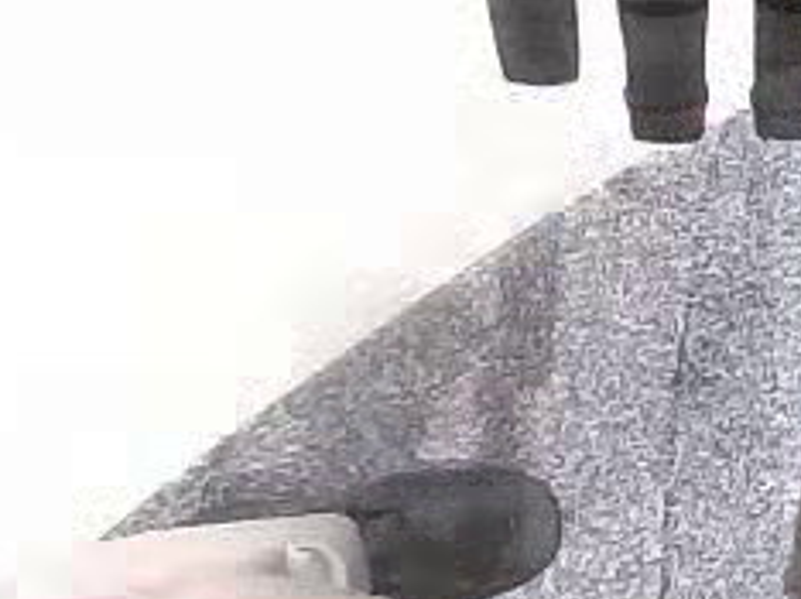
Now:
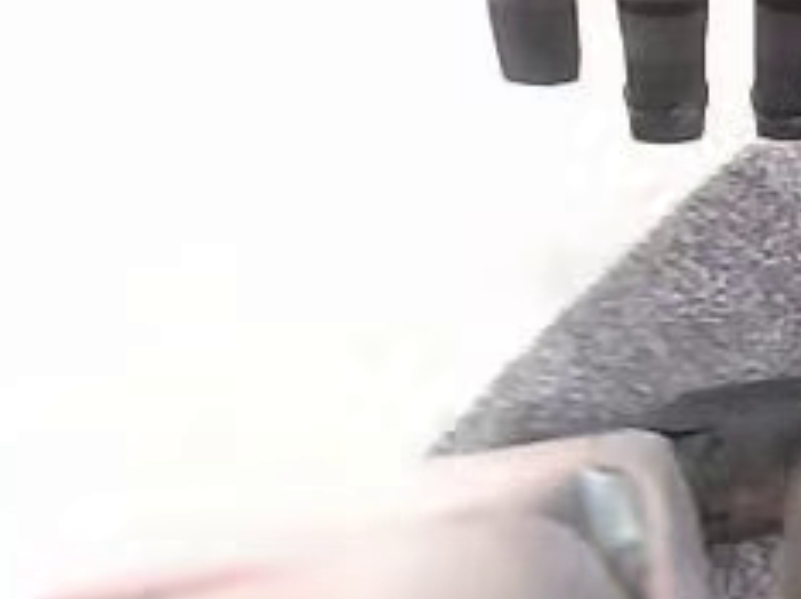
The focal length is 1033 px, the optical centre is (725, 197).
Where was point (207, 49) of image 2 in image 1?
[59, 69]
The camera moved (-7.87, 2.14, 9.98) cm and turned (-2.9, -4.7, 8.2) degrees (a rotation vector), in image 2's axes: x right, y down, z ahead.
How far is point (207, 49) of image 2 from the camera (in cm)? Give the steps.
Same point in image 1: (59, 69)
Lens distortion: small
Corrected for the turn = (59, 69) rotated by (2.9, 4.7, -8.2) degrees = (156, 110)
Disparity in y = 110 - 49 = 61 px
Pixels from centre = 110 - 197 = -87 px
Depth = (focal length * move down - pixels from centre * move ahead) / disparity = (1033 * 2.14 - (-87) * 9.98) / 61 = (2210.62 - (-868.26)) / 61 = 3078.88 / 61 = 50.5 cm
